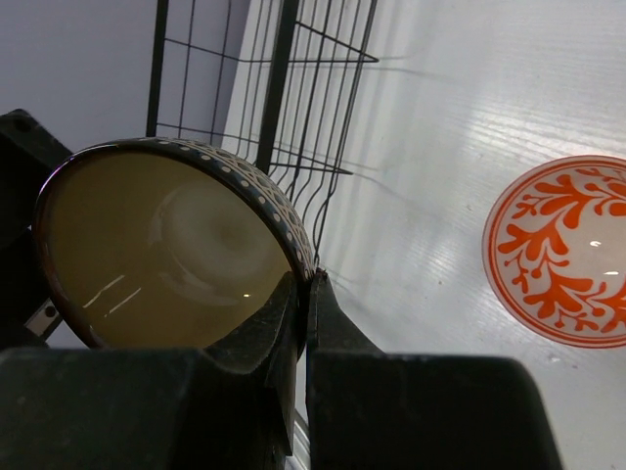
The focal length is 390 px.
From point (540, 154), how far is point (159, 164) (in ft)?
0.912

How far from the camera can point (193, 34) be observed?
0.640 meters

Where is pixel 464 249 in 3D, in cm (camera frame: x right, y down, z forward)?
(12.9, 1.5, 34.5)

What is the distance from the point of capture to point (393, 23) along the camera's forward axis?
1.318 ft

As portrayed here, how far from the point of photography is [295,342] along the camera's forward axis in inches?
3.22

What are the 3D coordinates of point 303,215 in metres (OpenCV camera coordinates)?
(-0.022, -0.023, 0.514)

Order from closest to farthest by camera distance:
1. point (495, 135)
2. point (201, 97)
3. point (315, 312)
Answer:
point (315, 312) < point (495, 135) < point (201, 97)

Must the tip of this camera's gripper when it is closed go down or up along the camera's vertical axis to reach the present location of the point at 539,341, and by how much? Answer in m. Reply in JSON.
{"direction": "down", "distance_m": 0.066}

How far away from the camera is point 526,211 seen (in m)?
0.270

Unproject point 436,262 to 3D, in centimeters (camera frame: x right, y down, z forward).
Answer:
(11.1, 2.9, 36.7)

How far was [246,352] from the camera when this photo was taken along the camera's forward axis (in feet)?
0.246

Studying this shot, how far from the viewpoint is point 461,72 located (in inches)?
13.58

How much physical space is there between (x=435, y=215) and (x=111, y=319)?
0.947 feet

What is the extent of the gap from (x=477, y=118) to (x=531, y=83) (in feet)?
0.159

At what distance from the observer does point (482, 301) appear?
33.3 centimetres

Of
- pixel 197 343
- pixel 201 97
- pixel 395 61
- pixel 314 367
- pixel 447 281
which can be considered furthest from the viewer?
pixel 201 97

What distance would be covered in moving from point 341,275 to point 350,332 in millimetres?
380

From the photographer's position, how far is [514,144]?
31.0 centimetres

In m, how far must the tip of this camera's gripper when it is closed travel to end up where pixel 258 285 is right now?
0.040

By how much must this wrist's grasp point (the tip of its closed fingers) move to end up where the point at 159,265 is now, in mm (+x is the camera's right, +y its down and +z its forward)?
(-70, -3, 32)

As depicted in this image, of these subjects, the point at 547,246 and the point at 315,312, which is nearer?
the point at 315,312

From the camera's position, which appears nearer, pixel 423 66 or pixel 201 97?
pixel 423 66

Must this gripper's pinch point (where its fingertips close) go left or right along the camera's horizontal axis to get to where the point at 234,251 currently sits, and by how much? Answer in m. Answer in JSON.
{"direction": "left", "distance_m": 0.035}

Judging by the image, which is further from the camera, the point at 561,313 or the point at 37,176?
the point at 561,313

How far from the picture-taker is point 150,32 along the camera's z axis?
602 millimetres

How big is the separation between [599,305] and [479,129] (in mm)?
166

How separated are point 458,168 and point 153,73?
0.439 meters
